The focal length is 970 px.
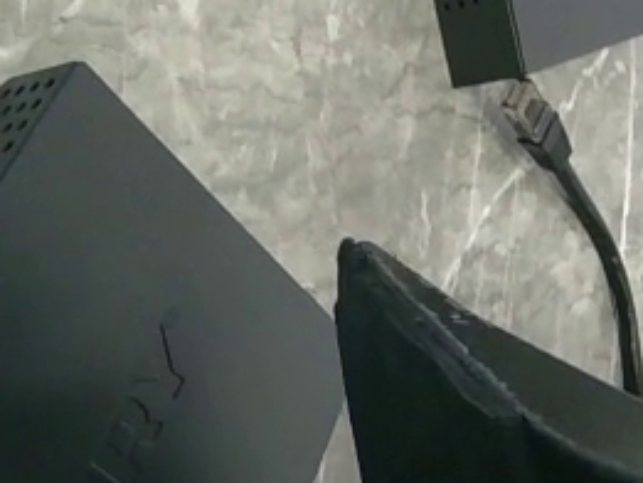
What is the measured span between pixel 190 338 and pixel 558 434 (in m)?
0.12

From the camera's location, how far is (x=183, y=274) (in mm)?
186

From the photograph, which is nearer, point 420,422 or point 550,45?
point 420,422

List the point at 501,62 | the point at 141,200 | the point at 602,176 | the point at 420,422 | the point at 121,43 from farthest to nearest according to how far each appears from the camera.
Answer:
the point at 602,176
the point at 501,62
the point at 121,43
the point at 141,200
the point at 420,422

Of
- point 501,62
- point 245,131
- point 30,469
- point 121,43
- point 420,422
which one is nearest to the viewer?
point 420,422

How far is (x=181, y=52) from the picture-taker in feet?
0.73

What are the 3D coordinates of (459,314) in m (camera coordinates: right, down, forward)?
(0.015, 0.008, 0.115)

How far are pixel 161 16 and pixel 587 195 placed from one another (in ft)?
0.68

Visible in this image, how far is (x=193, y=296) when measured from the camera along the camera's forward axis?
0.617ft

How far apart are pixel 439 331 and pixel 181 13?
13.7cm

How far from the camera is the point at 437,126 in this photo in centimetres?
30.2

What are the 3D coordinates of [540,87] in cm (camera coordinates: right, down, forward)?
(7.7, -5.5, 35.5)

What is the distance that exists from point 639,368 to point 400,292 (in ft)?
0.96

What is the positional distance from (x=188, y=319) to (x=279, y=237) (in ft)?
0.21

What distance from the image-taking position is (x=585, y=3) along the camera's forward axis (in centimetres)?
32.6

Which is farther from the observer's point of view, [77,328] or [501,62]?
[501,62]

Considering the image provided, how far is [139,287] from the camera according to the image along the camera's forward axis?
178 millimetres

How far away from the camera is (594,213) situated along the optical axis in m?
0.37

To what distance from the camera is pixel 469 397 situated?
0.09m

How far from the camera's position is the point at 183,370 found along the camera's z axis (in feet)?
0.61

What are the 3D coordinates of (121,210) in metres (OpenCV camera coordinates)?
(-0.037, -0.006, 0.175)

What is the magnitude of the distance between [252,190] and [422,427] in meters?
0.14
